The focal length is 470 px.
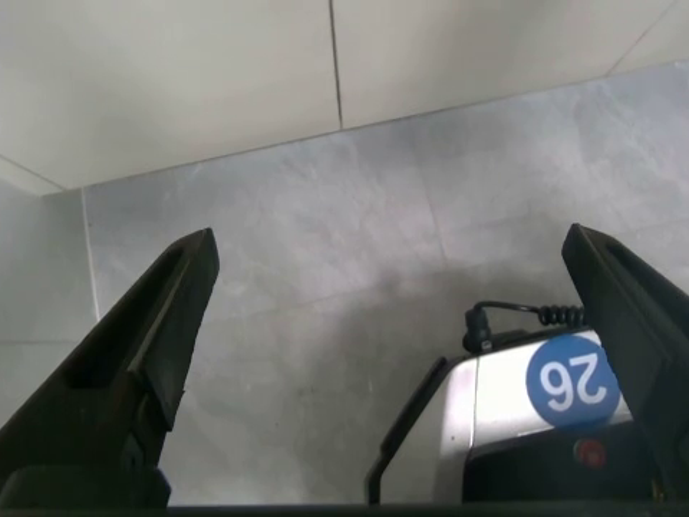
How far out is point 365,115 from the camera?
2.230 feet

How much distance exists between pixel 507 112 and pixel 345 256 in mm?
377

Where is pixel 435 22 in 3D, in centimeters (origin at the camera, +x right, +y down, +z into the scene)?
(9.6, -24.8, 49.1)

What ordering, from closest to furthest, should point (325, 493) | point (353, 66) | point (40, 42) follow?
point (40, 42) → point (353, 66) → point (325, 493)

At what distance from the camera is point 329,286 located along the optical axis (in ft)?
2.489

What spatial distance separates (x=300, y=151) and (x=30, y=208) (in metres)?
0.400

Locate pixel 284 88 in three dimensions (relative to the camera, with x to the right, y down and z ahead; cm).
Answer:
(-6.9, -20.0, 55.6)

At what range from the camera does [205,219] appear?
0.781 metres

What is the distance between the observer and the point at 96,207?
2.575 feet

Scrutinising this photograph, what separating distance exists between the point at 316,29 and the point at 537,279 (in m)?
0.522

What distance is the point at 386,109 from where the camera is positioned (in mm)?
681

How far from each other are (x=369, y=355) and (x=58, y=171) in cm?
50.8

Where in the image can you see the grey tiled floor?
[332,201]

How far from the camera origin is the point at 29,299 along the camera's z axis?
24.21 inches

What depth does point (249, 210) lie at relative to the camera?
2.567 ft

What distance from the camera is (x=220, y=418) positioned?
0.725m

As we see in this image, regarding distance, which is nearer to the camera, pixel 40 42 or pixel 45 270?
pixel 40 42

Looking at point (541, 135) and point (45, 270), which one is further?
point (541, 135)
